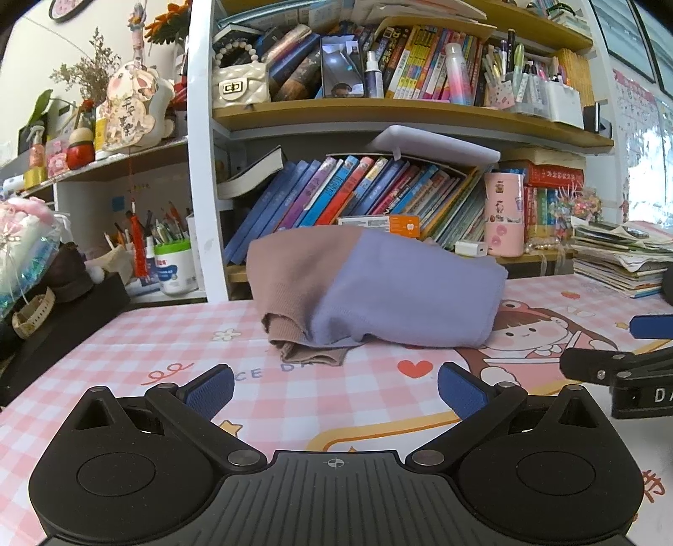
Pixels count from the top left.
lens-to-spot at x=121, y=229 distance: 641 millimetres
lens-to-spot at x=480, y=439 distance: 64 millimetres
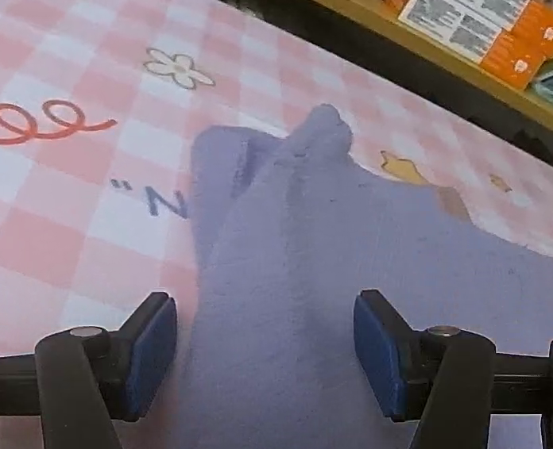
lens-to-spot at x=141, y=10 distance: 333 millimetres
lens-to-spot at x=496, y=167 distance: 425 millimetres
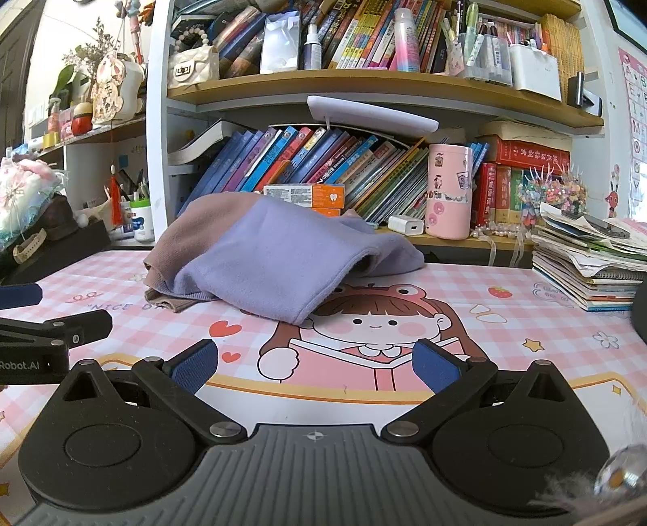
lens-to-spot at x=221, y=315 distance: 319 millimetres
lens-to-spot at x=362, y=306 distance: 340 millimetres
